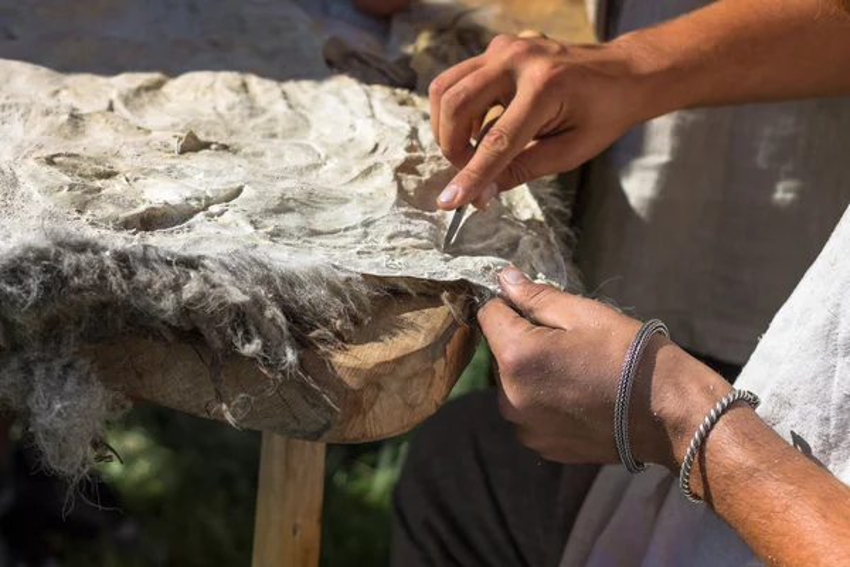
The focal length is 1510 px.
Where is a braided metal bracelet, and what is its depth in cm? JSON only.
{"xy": [628, 393], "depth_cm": 73.6}
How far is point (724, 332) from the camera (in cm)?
111.5
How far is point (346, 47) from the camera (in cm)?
104.9
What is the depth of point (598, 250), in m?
1.118
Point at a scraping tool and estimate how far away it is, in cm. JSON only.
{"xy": [482, 135], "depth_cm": 88.4}
